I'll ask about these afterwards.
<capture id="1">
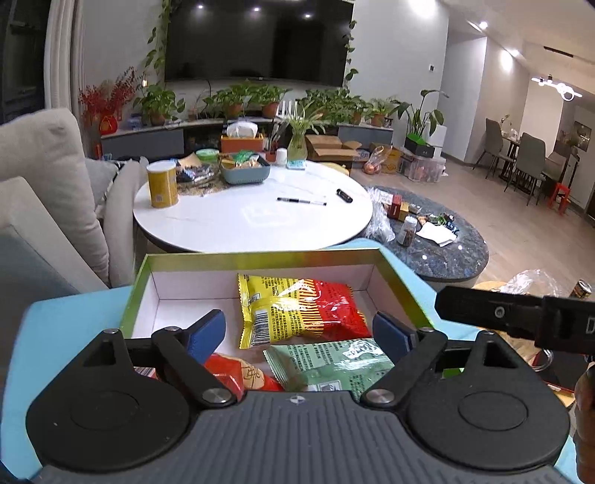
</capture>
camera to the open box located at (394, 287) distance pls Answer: around 0.296 m
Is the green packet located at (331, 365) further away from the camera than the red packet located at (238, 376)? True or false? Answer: true
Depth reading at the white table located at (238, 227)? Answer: around 0.657 m
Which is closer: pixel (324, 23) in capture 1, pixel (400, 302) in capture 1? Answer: pixel (400, 302) in capture 1
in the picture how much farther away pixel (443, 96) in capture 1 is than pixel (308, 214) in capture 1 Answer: around 2.455 m
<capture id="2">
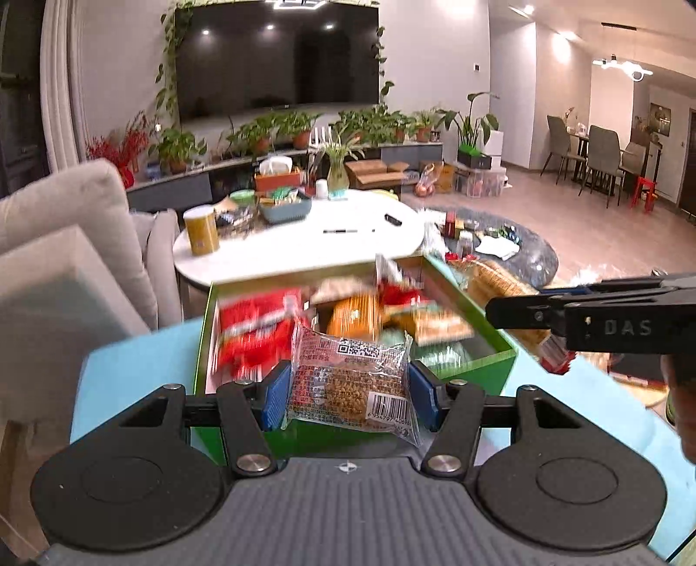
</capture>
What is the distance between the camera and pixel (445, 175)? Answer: around 2.580 m
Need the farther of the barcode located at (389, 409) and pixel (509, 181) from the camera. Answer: pixel (509, 181)
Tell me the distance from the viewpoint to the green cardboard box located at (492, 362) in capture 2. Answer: around 0.252 m
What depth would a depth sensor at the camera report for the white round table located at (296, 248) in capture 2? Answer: around 0.823 m
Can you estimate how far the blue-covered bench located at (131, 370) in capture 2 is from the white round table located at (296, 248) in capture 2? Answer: around 0.552 m
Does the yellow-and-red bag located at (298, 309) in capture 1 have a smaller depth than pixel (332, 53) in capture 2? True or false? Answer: true
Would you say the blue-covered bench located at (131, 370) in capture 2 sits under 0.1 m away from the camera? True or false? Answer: false
